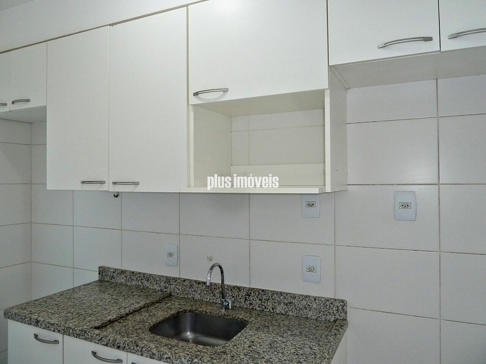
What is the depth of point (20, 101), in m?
1.792
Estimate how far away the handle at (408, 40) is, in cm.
110.8
